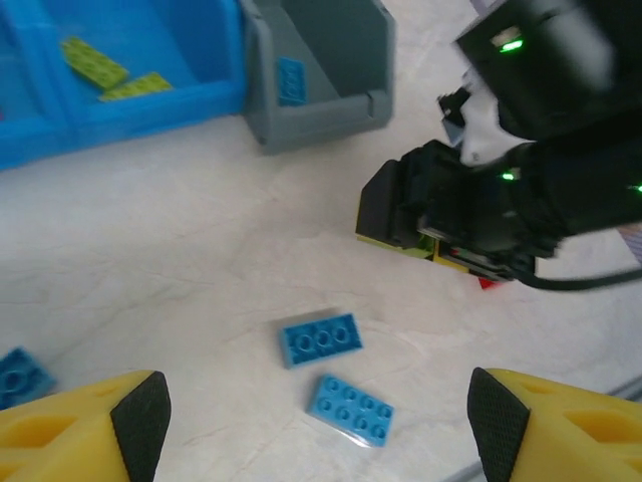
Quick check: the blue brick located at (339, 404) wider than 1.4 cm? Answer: yes
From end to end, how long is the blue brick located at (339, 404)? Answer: 6.4 cm
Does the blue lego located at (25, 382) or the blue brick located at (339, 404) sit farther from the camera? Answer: the blue brick
